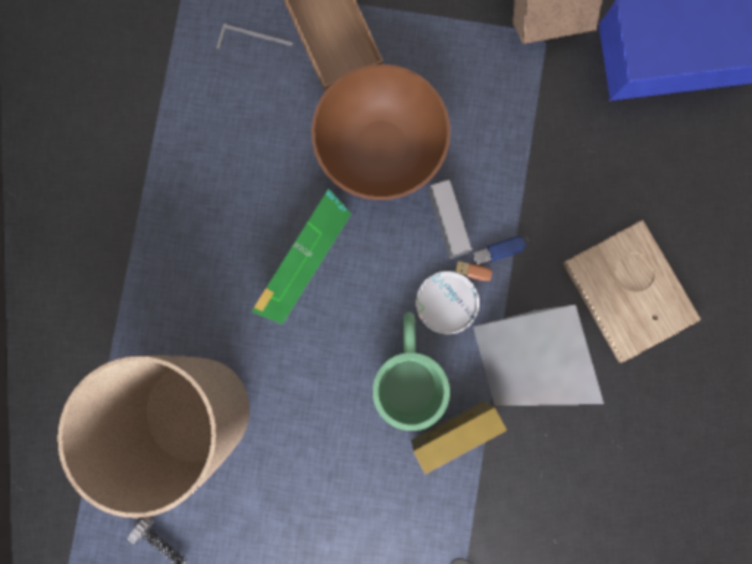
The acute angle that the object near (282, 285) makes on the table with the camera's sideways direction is 58 deg.
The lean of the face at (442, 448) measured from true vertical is 90 deg.
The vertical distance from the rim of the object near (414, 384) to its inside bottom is 5.1 centimeters.
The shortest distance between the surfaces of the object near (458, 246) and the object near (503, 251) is 0.5 centimeters.
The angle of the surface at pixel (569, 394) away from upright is 27 deg.
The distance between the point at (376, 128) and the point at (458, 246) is 15.4 centimeters.
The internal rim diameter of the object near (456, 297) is 6.0 centimeters.
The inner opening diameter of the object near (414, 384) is 6.1 centimeters.
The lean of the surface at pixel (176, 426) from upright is 90 deg.
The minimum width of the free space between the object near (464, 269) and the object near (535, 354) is 4.1 centimeters.
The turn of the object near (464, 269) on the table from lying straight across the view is 14 deg.
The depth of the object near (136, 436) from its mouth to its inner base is 15.3 centimeters.
